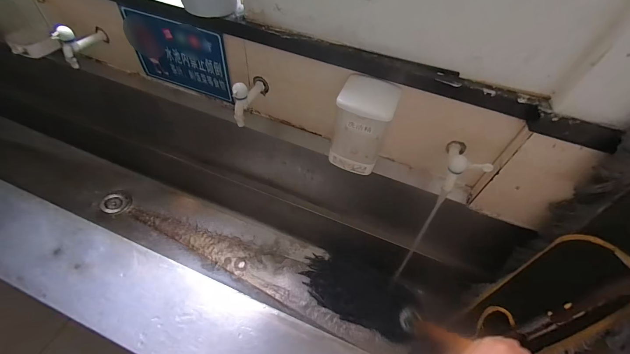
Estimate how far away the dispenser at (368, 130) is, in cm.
62.4
